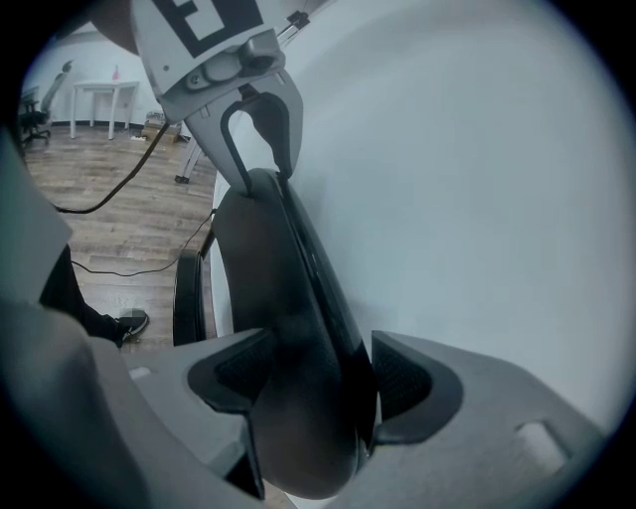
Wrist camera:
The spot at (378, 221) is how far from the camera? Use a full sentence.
The distance between the lens and the spot at (378, 221) is 11.8 cm.
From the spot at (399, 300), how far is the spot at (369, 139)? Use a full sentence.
The actual distance between the spot at (399, 300) and the spot at (369, 139) is close to 15.4 cm.
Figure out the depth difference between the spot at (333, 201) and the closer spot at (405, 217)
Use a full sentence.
Along the optical axis, the spot at (333, 201) is offset behind the spot at (405, 217) by 4.7 cm.
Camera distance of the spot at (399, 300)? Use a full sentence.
In camera coordinates, the spot at (399, 300) has a depth of 10.2 cm.
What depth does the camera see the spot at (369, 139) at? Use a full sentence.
In camera coordinates, the spot at (369, 139) has a depth of 12.5 cm.
